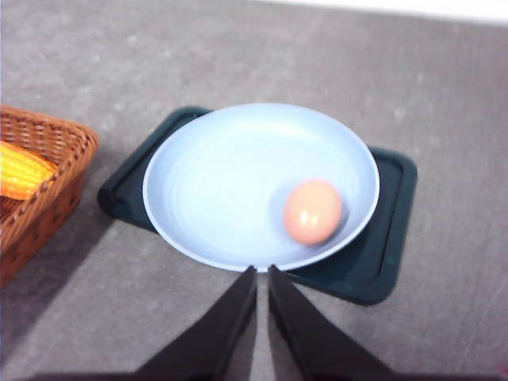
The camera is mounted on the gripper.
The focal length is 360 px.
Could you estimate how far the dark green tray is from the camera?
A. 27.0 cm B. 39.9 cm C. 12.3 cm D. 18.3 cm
A.
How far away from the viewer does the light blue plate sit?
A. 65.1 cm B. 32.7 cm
B.
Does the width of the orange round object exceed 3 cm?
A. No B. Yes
B.
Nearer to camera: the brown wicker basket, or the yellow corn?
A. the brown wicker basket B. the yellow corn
A.
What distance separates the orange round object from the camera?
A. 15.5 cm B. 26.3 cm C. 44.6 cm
B.
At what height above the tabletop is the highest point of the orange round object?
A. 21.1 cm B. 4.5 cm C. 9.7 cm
B.
